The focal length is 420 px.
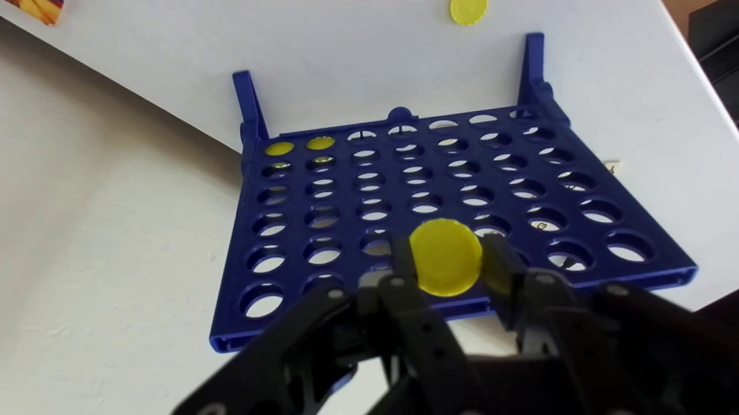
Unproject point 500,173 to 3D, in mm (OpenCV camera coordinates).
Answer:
(86, -25, 284)

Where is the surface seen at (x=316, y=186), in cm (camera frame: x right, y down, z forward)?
(-4.0, -1.7, 29.9)

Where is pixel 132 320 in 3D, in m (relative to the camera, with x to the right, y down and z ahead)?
(-0.171, 0.079, 0.303)

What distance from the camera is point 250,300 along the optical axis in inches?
9.28

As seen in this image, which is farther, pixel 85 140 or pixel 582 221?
pixel 85 140

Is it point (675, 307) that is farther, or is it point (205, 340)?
point (205, 340)

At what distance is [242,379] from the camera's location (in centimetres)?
8.8

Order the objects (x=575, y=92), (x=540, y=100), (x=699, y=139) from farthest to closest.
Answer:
(x=699, y=139), (x=575, y=92), (x=540, y=100)

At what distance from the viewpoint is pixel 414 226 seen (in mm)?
251

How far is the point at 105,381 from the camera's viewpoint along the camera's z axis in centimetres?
26.8

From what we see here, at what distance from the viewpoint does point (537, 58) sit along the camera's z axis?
14.79 inches

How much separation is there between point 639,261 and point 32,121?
44.1 centimetres

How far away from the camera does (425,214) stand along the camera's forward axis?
0.262 meters

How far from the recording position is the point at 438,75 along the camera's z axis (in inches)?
15.75

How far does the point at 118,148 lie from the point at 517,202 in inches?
13.47

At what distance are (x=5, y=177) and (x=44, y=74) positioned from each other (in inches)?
4.40

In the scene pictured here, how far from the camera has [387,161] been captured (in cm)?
30.9

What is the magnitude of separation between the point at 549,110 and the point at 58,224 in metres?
0.381

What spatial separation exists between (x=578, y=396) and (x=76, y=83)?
1.478 ft

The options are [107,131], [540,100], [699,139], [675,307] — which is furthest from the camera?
[699,139]

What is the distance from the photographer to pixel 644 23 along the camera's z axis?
1.259 feet

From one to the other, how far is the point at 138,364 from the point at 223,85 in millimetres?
241
